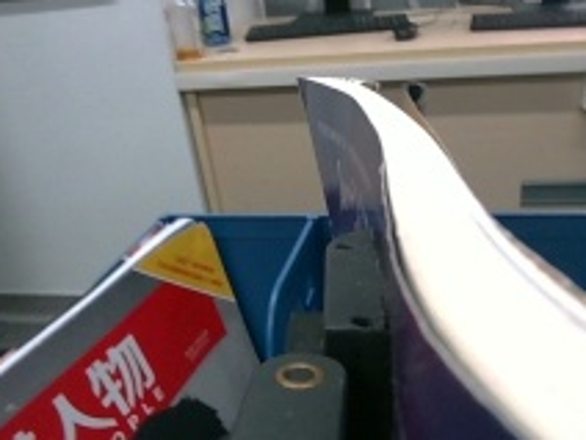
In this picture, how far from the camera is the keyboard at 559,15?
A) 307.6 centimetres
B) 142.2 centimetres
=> B) 142.2 centimetres
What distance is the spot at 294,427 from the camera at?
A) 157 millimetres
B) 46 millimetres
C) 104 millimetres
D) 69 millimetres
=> D) 69 millimetres
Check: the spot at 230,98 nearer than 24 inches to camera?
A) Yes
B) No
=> B) No
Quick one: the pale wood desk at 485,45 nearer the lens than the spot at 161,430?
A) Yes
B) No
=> B) No
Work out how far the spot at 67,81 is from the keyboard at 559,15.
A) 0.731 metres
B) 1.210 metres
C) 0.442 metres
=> B) 1.210 metres
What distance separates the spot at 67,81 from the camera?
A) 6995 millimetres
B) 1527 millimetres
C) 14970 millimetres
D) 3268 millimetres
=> B) 1527 millimetres
